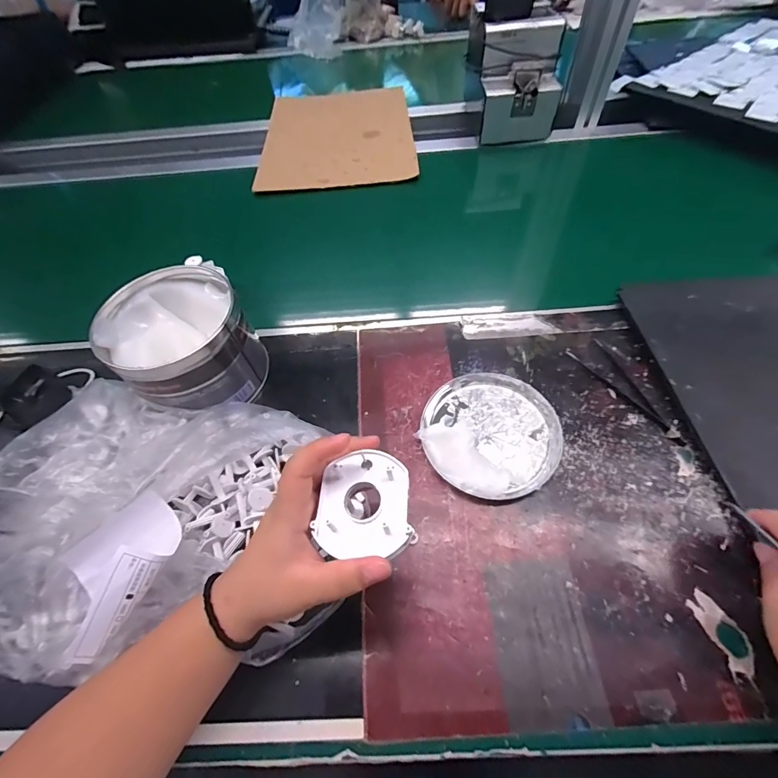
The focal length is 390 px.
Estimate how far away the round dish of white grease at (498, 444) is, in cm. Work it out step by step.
Opposite edges: (416, 435), (563, 435)
Actual size across the view ≈ 14.0 cm
Apparent size = 563 − 416 = 147 px
Depth = focal length × actual size ÷ apparent size = 390 × 14.0 ÷ 147 = 37.1 cm
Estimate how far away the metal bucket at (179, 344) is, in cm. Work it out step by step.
Opposite edges: (90, 348), (266, 349)
Actual size across the view ≈ 18.0 cm
Apparent size = √((266 − 90)² + (349 − 348)²) = 176 px
Depth = focal length × actual size ÷ apparent size = 390 × 18.0 ÷ 176 = 39.9 cm
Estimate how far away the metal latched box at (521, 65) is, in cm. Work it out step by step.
Opposite edges: (534, 4), (533, 142)
Actual size across the view ≈ 23.4 cm
Apparent size = √((534 − 533)² + (142 − 4)²) = 138 px
Depth = focal length × actual size ÷ apparent size = 390 × 23.4 ÷ 138 = 66.1 cm
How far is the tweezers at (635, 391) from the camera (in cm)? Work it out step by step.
Opposite edges: (568, 350), (685, 446)
Actual size across the view ≈ 15.1 cm
Apparent size = √((685 − 568)² + (446 − 350)²) = 151 px
Depth = focal length × actual size ÷ apparent size = 390 × 15.1 ÷ 151 = 39.0 cm
